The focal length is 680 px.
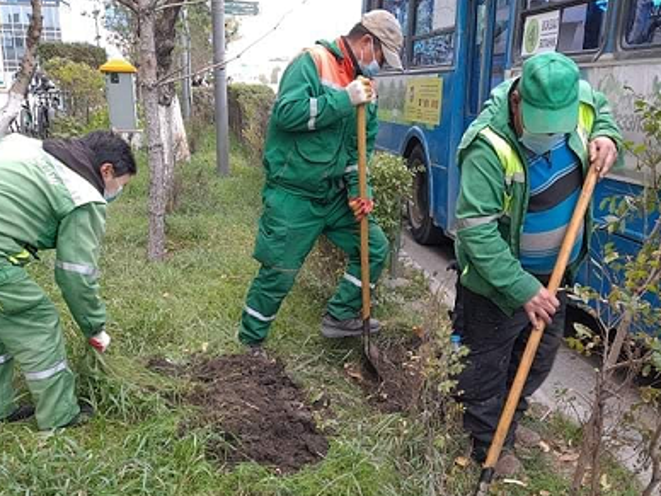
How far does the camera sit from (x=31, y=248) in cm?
275

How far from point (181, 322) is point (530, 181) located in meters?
2.28

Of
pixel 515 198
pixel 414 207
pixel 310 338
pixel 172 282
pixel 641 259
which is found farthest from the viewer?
pixel 414 207

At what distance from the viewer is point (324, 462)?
8.62 ft

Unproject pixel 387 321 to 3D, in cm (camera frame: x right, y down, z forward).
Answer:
(34, 43, 399)

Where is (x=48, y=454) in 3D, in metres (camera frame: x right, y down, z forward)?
(-1.00, 0.74, 2.49)

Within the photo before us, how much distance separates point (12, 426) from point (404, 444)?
1552 mm

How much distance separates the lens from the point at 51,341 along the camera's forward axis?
107 inches

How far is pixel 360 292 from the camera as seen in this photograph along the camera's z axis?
148 inches

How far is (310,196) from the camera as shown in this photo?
346 centimetres

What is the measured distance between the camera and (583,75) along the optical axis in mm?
3932

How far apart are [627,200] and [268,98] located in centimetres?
1098

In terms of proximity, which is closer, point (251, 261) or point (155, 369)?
point (155, 369)

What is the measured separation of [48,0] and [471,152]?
15.9m

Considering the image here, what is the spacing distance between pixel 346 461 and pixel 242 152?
34.9 feet

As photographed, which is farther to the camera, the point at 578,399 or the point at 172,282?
the point at 172,282

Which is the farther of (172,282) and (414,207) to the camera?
(414,207)

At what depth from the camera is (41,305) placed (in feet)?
8.79

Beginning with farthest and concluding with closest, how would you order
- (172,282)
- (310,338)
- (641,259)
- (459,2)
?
(459,2)
(172,282)
(310,338)
(641,259)

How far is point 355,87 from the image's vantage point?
3.26 meters

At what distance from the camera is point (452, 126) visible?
5.71 meters

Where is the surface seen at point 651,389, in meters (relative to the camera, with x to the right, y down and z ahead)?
(0.82, 0.36, 1.67)

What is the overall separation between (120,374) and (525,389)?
5.77ft
